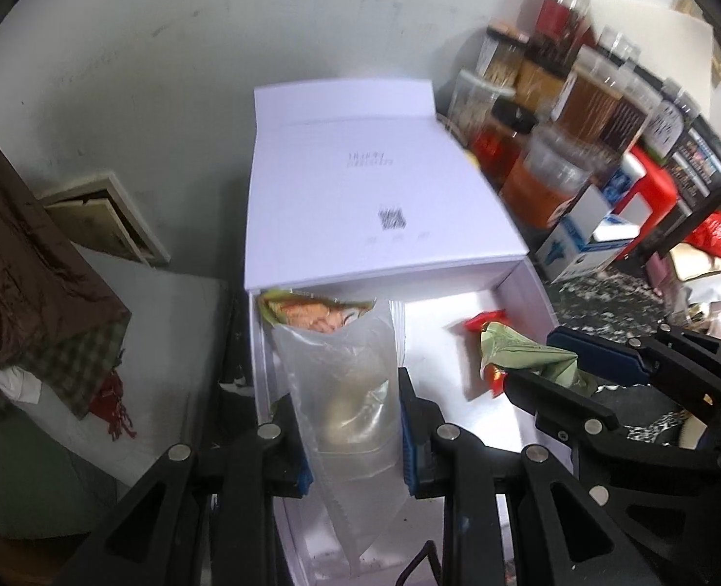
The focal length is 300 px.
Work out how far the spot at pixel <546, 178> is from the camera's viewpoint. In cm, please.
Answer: Close to 24.8 centimetres.
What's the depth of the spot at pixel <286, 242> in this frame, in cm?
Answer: Approximately 20.8 centimetres.
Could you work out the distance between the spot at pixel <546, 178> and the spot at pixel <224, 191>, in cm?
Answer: About 56.8 centimetres.
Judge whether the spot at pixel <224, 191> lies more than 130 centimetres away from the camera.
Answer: No
